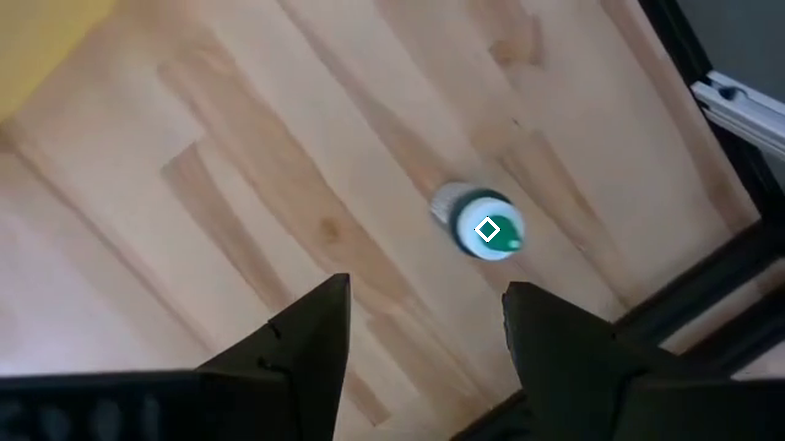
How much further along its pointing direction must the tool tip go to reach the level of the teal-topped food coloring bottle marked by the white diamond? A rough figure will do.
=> 7 cm.
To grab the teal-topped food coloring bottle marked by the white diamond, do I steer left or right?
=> Right.
